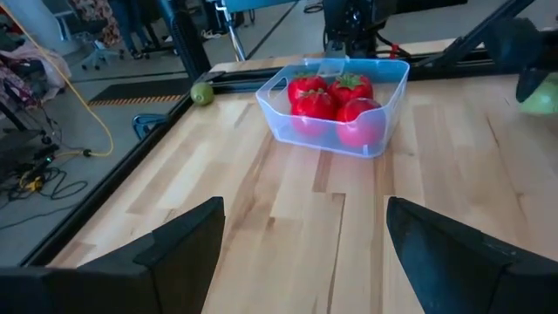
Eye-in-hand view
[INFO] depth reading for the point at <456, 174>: 13.1 inches
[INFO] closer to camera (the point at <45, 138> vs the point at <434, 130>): the point at <434, 130>
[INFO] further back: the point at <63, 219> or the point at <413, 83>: the point at <413, 83>
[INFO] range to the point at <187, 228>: 3.0 inches
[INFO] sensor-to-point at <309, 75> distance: 18.3 inches
